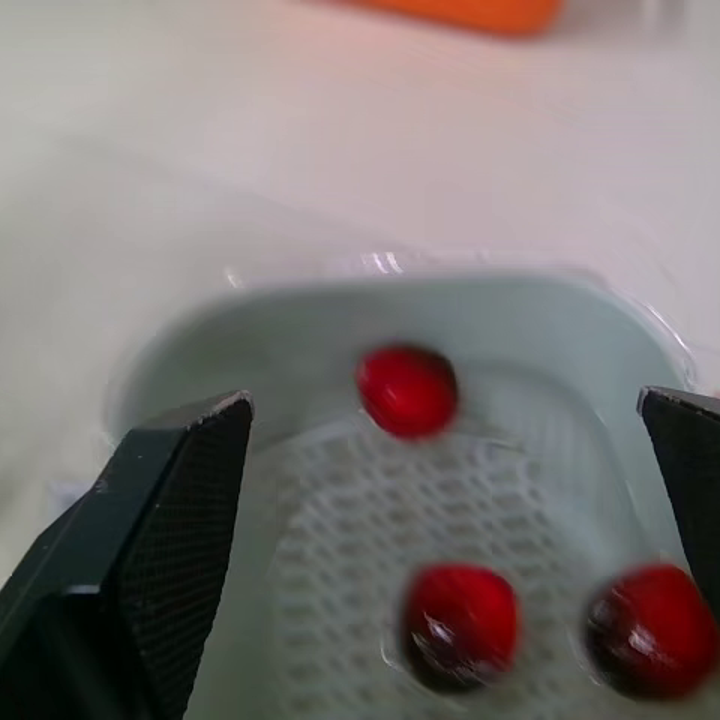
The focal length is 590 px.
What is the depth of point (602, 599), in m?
0.146
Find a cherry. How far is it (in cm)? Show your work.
Location: (461, 611)
Endpoints: (401, 628), (519, 628)
Size in pixels = 519 - 401 = 118 px
Real size: about 2.8 cm
Depth = focal length * real size / size in pixels = 590 * 2.8 / 118 = 14.0 cm
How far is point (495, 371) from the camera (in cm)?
18.5
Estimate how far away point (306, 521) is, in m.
0.181
